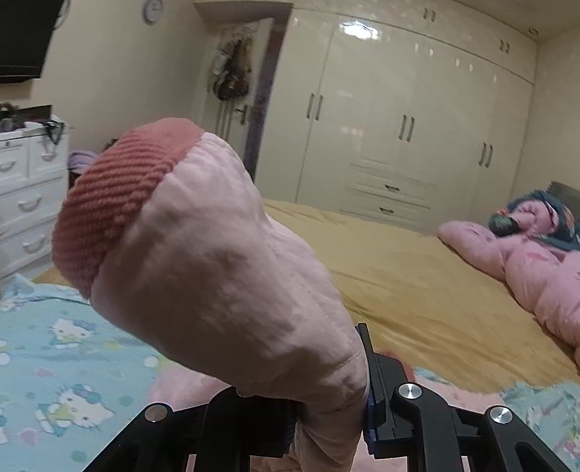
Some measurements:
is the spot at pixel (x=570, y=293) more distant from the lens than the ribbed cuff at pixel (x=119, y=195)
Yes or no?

yes

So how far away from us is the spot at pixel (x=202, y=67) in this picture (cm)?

285.8cm

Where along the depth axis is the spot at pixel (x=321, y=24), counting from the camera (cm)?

213.3cm

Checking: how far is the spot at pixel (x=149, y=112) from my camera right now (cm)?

229.4cm

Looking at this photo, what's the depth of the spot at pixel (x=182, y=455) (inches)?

2.5in

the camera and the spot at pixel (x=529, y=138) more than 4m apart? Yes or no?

no

